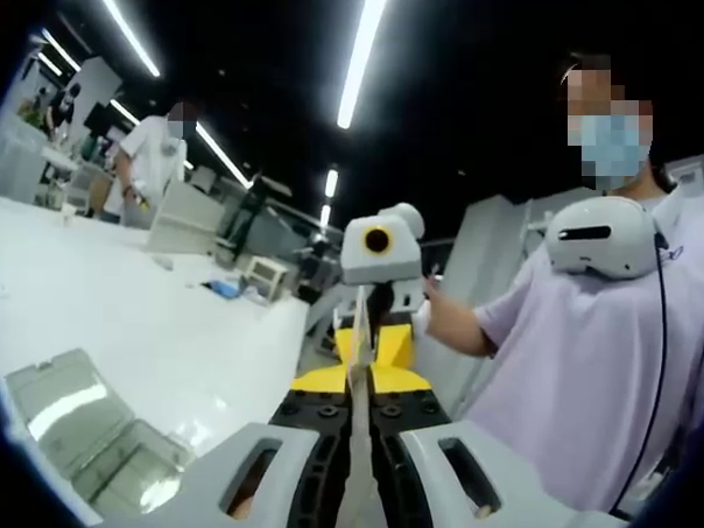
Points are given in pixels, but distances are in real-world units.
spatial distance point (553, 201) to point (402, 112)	193 cm
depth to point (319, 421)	7 cm
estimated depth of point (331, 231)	559 cm
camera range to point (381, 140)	296 cm
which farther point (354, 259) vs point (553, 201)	point (553, 201)
